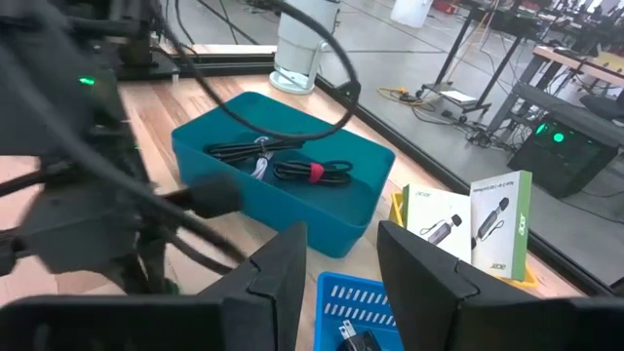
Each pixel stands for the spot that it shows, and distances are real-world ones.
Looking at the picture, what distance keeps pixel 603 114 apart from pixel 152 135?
3123 millimetres

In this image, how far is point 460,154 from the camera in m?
2.58

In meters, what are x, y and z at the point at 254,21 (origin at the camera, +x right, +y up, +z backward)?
(-0.677, 1.827, -3.683)

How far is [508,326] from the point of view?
0.152 feet

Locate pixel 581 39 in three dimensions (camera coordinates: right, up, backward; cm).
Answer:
(215.0, 111.3, -251.5)

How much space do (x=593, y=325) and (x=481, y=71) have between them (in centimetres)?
384.7

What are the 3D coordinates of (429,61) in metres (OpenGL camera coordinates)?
(1.484, 1.484, -4.019)

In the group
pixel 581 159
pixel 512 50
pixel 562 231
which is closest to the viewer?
pixel 562 231

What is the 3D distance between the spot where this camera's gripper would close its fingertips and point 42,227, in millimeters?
154

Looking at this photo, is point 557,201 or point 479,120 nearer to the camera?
point 557,201

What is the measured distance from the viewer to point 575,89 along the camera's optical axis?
258.8 cm

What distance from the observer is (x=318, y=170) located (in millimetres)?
448

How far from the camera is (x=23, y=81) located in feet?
0.45

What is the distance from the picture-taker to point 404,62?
12.552 ft

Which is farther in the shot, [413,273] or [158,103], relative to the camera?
[158,103]

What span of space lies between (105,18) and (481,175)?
2.61m

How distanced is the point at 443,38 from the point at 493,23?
1.93 meters

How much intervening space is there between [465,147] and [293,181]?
8.582 feet

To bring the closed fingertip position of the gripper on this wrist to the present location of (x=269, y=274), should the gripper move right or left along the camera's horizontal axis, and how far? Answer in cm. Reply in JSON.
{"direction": "left", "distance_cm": 2.0}

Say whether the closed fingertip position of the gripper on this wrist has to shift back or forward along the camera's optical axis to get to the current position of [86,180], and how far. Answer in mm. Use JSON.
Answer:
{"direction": "forward", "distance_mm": 71}

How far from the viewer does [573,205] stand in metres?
2.32

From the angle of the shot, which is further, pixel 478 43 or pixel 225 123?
pixel 478 43

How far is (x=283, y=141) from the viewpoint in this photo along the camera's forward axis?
0.47 metres

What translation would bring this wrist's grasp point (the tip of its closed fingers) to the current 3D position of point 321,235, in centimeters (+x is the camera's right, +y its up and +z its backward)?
(-0.1, -4.4, -24.1)

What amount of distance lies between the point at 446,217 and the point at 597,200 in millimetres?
2929

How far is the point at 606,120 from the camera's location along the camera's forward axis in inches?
89.32

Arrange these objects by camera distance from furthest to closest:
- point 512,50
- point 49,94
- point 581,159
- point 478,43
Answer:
1. point 478,43
2. point 512,50
3. point 581,159
4. point 49,94
